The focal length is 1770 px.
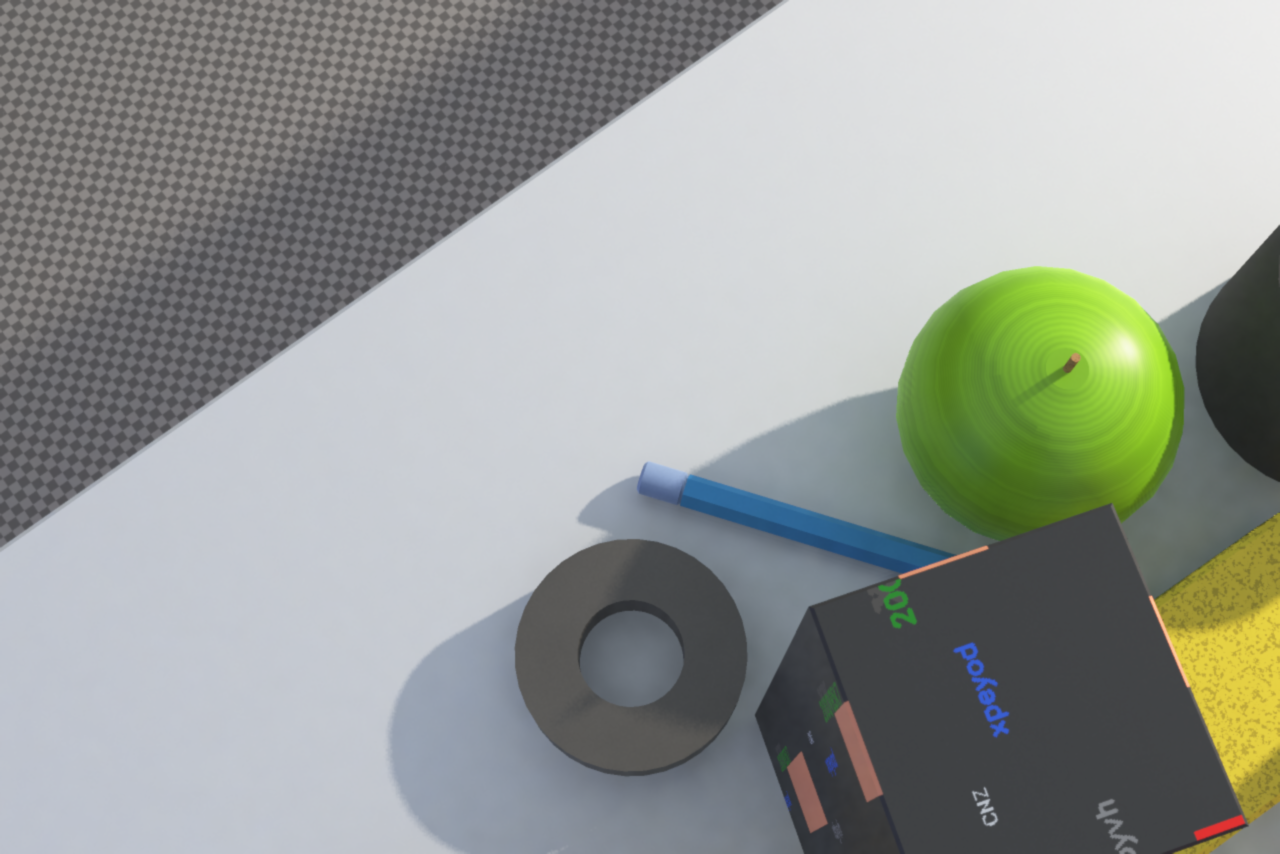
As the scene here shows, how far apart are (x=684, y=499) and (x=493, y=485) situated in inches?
2.42

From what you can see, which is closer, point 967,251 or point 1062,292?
point 1062,292

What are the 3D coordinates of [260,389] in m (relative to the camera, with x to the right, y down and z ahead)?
(-0.122, -0.012, 0.571)

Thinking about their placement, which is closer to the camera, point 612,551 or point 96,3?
point 612,551

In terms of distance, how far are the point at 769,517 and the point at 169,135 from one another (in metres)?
1.111

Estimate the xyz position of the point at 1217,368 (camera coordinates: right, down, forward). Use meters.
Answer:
(0.179, -0.018, 0.550)

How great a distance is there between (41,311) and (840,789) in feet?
4.037

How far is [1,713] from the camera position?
0.544 meters

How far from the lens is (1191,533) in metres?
0.556

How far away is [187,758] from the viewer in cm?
54.0

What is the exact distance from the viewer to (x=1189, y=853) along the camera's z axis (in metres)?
0.490

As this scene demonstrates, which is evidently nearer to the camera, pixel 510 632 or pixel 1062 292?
pixel 1062 292

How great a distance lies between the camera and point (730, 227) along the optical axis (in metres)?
0.585

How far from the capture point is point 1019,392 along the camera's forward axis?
49.0cm

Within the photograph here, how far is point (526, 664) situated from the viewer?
0.528 metres

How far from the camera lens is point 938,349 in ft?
1.668

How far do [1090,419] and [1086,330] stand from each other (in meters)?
0.026
